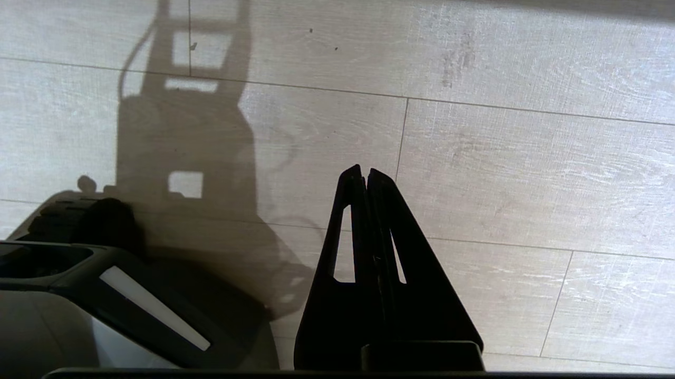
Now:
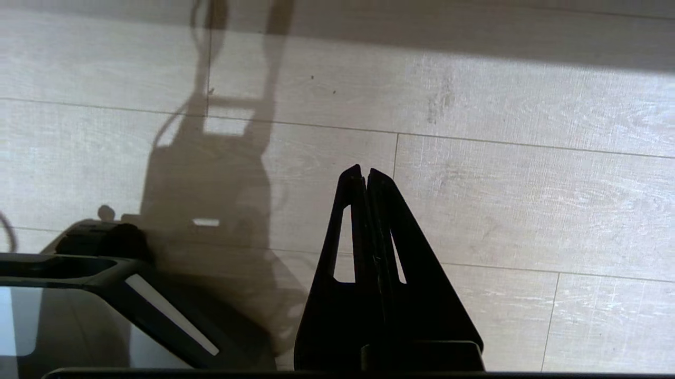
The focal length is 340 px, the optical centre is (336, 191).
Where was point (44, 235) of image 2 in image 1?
[22, 207]
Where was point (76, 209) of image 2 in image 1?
[53, 179]
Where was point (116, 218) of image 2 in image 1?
[98, 190]
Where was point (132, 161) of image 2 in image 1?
[110, 127]
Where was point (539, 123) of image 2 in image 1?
[570, 88]
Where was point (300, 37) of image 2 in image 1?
out of view
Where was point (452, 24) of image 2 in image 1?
out of view
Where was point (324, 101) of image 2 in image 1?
[324, 60]
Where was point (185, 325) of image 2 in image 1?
[172, 320]
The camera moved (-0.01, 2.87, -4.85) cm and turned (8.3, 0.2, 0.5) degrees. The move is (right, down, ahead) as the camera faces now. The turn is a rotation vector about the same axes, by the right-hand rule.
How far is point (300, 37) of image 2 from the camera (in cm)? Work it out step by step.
Match in image 1: out of view, so can't triangulate
Estimated depth ≈ 49.1 cm
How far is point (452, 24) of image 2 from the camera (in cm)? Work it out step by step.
Match in image 1: out of view, so can't triangulate
Estimated depth ≈ 48.6 cm
